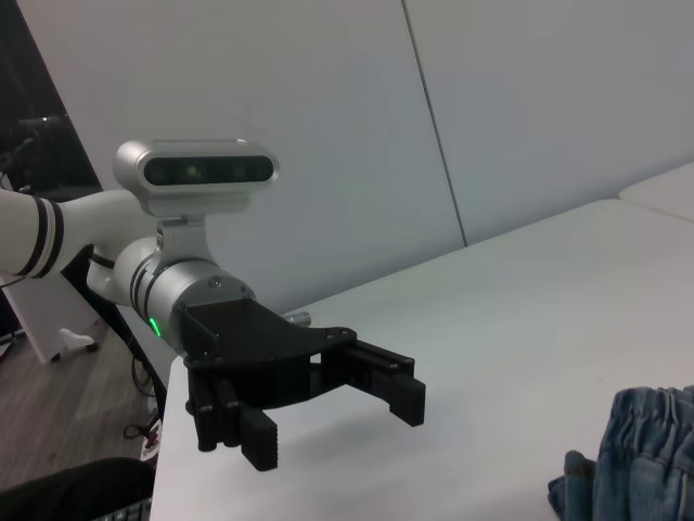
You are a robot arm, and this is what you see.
Which of these two is further from the camera: the shorts located at (640,457), point (662,190)? Tell me briefly.
Answer: Probably point (662,190).
Quick one: depth of point (387,65), in inches? Tell me briefly.
Answer: Estimated at 30.2 inches.
how far is it point (591,183) to the shorts located at (640,457)
(Unit: inches) Tell me briefly.
Answer: I get 22.1 inches.
i need the depth for point (211,25)
(Unit: inches) Tell me briefly.
Answer: Roughly 28.1 inches from the viewpoint.
